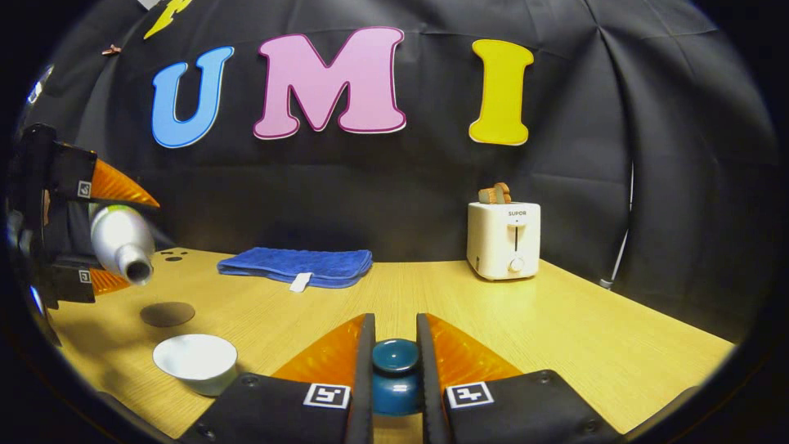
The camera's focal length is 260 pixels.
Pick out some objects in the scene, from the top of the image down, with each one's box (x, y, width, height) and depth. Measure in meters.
1. pink letter M: [253, 26, 153, 114]; 0.534 m
2. yellow letter I: [468, 39, 66, 107]; 0.573 m
3. white toaster: [467, 202, 73, 78]; 0.460 m
4. blue towel: [217, 247, 155, 41]; 0.534 m

